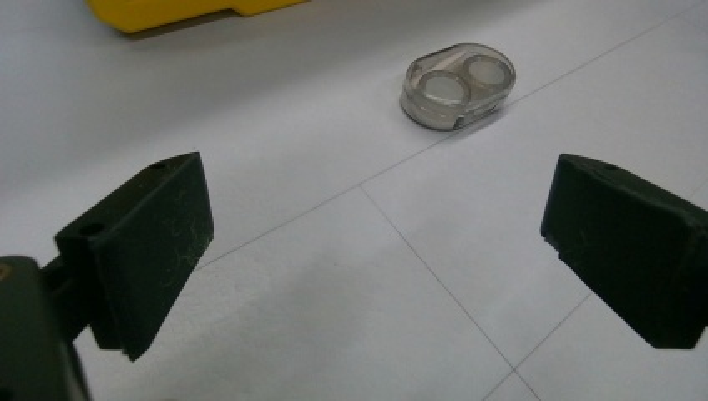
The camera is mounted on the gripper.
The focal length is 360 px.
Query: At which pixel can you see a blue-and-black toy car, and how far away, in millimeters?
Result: Blue-and-black toy car not visible.
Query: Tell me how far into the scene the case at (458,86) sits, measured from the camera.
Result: 181 millimeters.
